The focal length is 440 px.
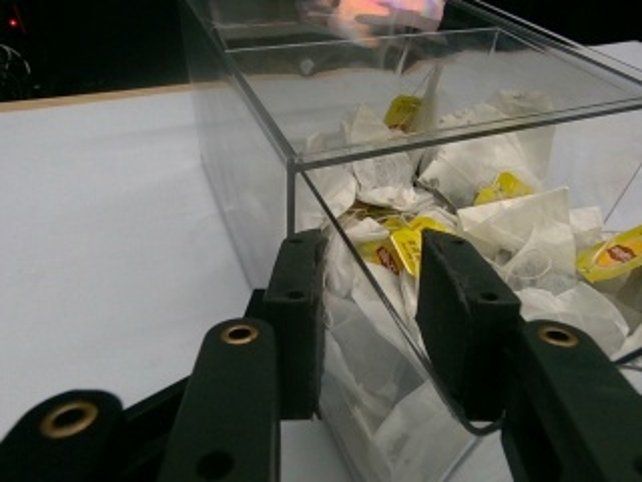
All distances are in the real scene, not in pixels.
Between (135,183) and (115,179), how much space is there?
1.5cm

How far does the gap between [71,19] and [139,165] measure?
1.617m

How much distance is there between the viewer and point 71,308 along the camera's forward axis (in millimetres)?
212

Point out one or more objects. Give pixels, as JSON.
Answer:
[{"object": "clear box", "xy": [466, 129]}]

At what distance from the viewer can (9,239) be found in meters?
0.244

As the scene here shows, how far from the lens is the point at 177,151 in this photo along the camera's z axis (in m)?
0.317

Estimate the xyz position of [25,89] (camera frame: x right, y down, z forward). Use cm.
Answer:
(-97.4, -49.8, 144.0)

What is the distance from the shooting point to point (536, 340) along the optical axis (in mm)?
67

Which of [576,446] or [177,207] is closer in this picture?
[576,446]

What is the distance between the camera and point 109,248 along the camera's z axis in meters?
0.243

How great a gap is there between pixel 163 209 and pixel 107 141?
0.322 ft

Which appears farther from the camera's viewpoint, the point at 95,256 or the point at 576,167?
the point at 95,256

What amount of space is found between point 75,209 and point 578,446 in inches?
11.15

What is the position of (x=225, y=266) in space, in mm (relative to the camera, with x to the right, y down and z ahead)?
(-51, 14, 237)

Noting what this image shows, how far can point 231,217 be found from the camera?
0.766 feet

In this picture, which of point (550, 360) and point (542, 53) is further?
point (542, 53)

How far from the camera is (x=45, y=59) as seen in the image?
160.8cm

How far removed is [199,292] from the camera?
0.731 ft
